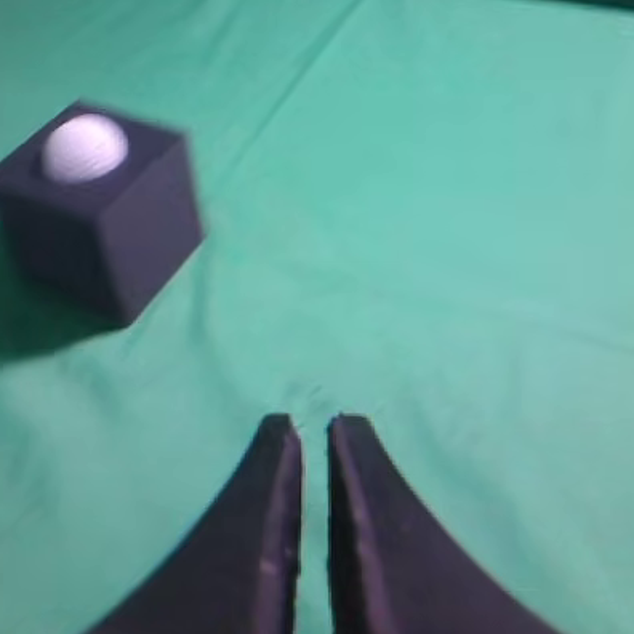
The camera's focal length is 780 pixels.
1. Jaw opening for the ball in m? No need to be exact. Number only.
0.04
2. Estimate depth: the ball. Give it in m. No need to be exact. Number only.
0.41
